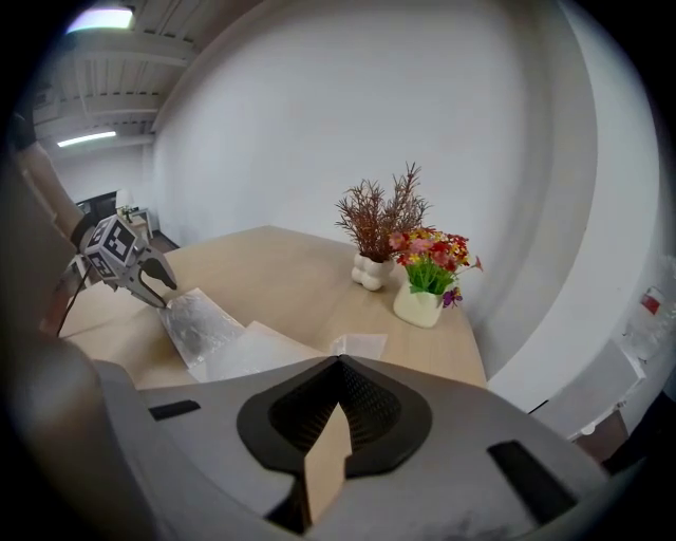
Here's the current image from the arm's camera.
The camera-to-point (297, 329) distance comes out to 27 cm.
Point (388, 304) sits 37 cm from the camera.
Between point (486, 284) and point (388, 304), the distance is 56 cm.
